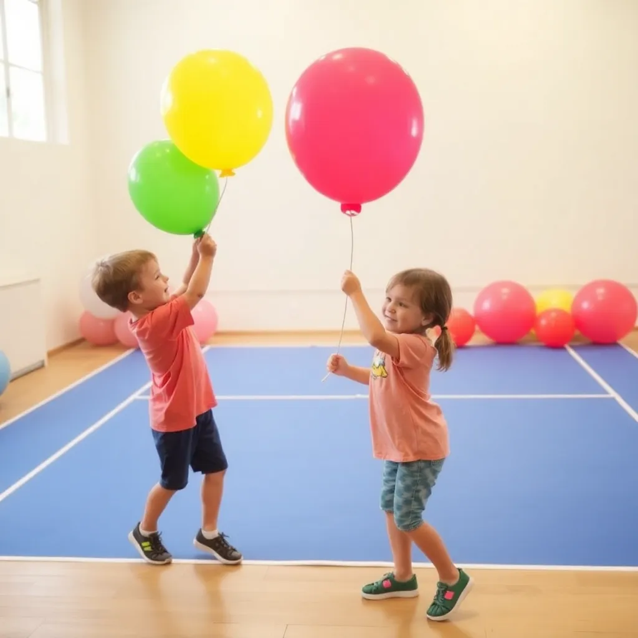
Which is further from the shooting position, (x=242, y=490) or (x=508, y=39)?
(x=508, y=39)

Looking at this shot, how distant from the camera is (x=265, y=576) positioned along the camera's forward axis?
2.42 meters

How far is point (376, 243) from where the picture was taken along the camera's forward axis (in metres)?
6.41

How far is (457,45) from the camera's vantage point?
6.13 m

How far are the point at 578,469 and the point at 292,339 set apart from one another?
11.1 feet

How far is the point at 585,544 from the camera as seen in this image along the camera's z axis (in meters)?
2.54

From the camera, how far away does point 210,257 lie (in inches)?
91.5

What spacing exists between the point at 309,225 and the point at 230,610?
4.56m

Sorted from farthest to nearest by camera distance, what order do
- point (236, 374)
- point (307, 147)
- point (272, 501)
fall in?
point (236, 374)
point (272, 501)
point (307, 147)

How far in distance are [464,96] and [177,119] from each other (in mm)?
4315

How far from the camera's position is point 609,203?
6180mm

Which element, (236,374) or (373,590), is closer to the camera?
(373,590)

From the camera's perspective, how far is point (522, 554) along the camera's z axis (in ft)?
8.18

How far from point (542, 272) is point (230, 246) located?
2.70 meters

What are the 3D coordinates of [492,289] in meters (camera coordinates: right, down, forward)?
(1.33, -0.23, 5.68)

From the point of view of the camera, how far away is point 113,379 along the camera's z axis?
16.4ft

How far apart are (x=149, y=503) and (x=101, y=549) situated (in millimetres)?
280

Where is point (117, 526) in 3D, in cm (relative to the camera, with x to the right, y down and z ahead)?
(-76, 79, 281)

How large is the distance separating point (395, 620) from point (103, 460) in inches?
72.9

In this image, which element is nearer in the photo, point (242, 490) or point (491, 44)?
point (242, 490)

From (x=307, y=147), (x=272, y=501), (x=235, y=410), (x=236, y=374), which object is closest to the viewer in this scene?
(x=307, y=147)

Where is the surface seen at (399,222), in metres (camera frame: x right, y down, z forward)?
(0.69, -0.83, 6.36)

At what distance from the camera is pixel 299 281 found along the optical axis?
257 inches
